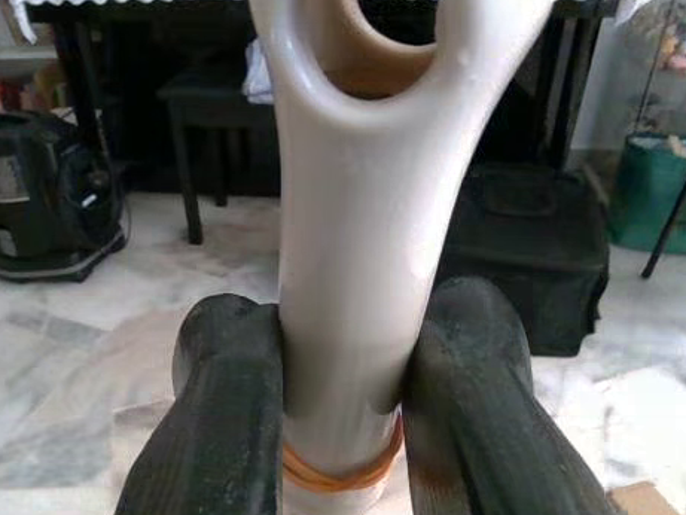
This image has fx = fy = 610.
**Say the depth of pixel column 601, row 389. Tell me briefly.**
Around 1.205 m.

**Estimate how far pixel column 640, row 448 lies from pixel column 304, row 311 in the physical scene. Tell me briefly.**
About 1.171 m apart.

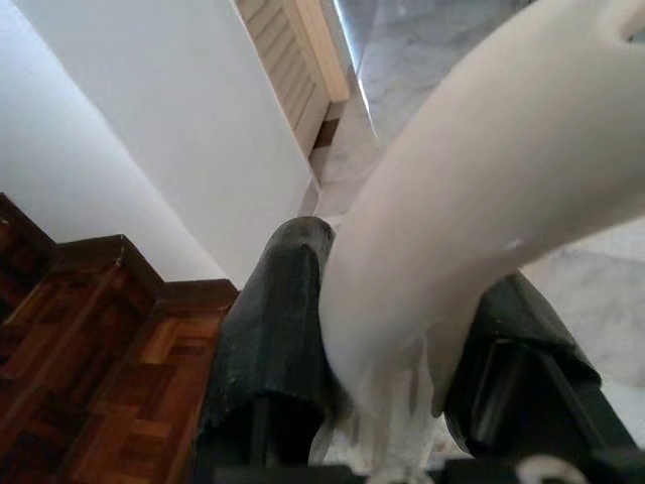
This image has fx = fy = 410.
**Say the depth of pixel column 128, row 386. Tell me briefly.**
Around 0.867 m.

**Estimate how far pixel column 601, row 467 lies from pixel column 573, row 241 in the physical scene. Tell me briefly.**
About 0.034 m apart.

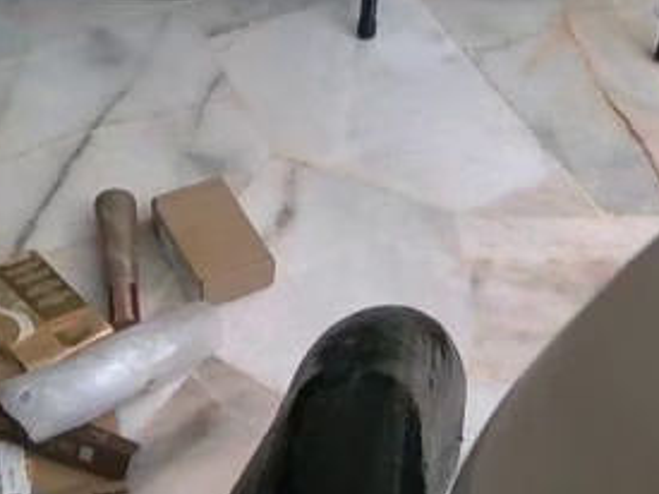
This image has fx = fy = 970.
**Say the depth of pixel column 214, row 94. Tell me briefly.**
Around 1.134 m.

**Estimate how far pixel column 236, row 219 lies from pixel column 214, row 94 in the physical scene. Tell me briefly.**
About 0.224 m apart.

